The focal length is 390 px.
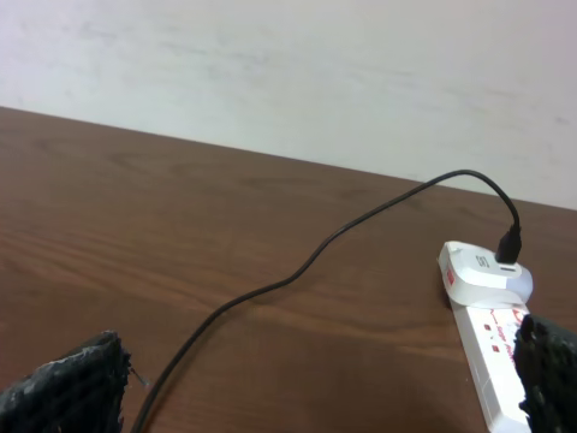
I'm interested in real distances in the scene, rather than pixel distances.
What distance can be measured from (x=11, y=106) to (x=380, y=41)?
60.2 centimetres

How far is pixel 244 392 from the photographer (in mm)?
266

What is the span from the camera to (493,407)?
25.4 centimetres

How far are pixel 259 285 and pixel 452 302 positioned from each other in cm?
17.8

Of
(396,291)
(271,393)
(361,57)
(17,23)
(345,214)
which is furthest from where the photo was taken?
(17,23)

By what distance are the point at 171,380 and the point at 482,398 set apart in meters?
0.219

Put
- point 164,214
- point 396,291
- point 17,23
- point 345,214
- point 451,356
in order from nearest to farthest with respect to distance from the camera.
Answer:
point 451,356 < point 396,291 < point 164,214 < point 345,214 < point 17,23

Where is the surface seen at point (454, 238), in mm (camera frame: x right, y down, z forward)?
(205, 27, 469)

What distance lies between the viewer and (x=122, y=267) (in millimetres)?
361

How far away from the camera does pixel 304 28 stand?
0.525m

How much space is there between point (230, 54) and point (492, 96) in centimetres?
37.4

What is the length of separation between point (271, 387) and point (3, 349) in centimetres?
18.7

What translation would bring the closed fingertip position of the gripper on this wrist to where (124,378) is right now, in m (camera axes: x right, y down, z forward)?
(-0.045, 0.005, 0.003)

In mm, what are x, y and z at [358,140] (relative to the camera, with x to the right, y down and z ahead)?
(107, -116, 586)

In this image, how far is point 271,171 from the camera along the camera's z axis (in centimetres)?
56.8

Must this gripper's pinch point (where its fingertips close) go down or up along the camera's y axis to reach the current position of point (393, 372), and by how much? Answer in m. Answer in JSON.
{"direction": "down", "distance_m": 0.084}

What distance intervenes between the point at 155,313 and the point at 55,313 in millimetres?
73

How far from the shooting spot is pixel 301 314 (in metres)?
0.335

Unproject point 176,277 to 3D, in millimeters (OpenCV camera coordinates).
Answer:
(-101, 55, 359)

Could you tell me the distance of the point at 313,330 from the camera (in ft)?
1.053

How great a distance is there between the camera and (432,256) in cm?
43.0

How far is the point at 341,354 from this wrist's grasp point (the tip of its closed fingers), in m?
0.223

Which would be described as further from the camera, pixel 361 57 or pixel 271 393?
pixel 361 57

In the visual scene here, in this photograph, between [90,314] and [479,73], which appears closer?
[90,314]

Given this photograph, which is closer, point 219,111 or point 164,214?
point 164,214

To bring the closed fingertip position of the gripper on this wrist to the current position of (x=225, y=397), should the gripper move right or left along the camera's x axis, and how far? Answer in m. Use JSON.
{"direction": "left", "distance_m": 0.046}

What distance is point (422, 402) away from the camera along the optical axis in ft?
0.893
